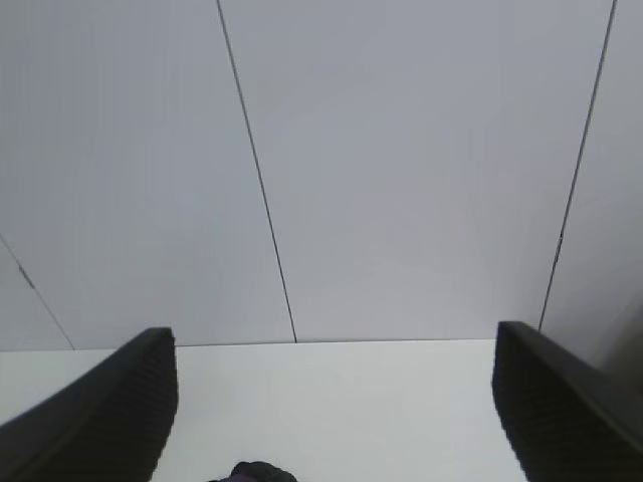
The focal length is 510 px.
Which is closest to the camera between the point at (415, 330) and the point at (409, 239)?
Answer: The point at (409, 239) is the nearer one.
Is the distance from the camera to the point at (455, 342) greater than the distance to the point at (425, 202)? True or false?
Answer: True
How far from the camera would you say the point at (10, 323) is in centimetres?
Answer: Around 85.9cm.
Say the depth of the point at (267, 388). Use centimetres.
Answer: About 79.6cm.
